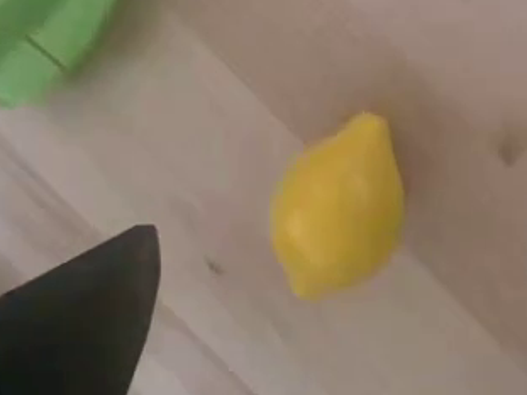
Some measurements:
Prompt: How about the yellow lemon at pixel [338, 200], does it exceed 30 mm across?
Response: yes

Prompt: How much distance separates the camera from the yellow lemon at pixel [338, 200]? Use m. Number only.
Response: 0.165

